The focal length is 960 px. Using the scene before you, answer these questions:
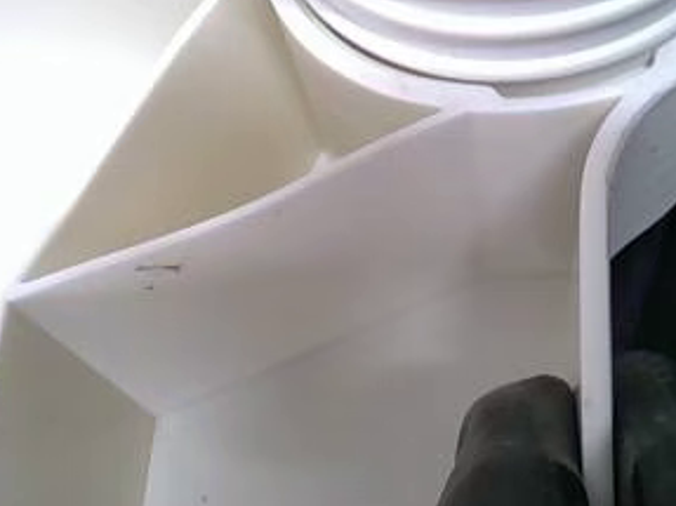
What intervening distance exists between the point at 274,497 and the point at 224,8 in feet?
0.237

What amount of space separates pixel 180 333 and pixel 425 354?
0.036 m

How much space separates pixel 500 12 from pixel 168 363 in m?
0.077

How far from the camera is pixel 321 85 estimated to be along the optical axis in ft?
0.402

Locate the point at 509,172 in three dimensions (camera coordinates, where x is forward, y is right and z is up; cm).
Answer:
(11.6, 2.1, 1.0)

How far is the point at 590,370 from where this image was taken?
0.080 metres

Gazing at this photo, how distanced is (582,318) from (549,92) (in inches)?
1.16

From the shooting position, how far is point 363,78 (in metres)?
0.113

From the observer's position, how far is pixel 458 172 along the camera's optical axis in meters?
0.116

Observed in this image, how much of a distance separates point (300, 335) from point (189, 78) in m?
0.041

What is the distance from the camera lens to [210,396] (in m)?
0.155

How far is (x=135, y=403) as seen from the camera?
6.03 inches

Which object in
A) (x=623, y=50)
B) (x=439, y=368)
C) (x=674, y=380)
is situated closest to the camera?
(x=674, y=380)

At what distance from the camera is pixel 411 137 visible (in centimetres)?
11.0

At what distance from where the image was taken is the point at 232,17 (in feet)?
0.482

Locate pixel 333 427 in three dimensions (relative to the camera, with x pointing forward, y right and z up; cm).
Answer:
(14.5, -0.1, -2.6)

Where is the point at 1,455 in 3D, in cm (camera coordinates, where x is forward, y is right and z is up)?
(12.2, -4.0, -2.5)

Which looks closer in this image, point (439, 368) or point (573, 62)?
point (573, 62)

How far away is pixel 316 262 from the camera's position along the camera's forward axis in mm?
132

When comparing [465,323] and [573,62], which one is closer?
[573,62]

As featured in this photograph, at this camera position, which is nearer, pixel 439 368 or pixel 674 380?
pixel 674 380

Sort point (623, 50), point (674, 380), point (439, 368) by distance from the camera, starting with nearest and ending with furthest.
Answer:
1. point (674, 380)
2. point (623, 50)
3. point (439, 368)
